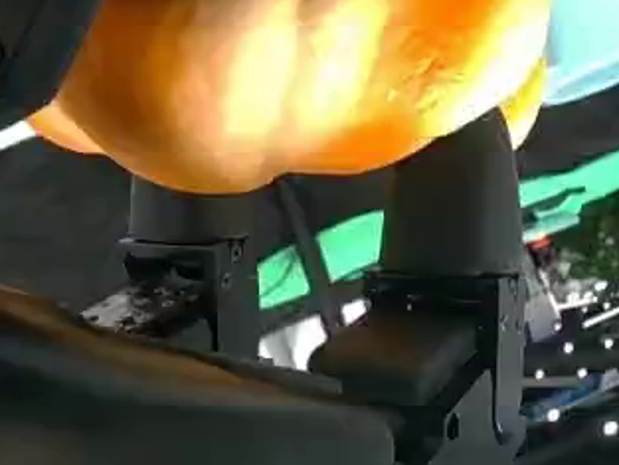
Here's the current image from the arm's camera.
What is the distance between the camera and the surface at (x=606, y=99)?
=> About 85.7 centimetres
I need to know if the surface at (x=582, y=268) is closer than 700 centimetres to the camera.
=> Yes
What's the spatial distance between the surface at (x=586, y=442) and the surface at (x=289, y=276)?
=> About 556.2 centimetres
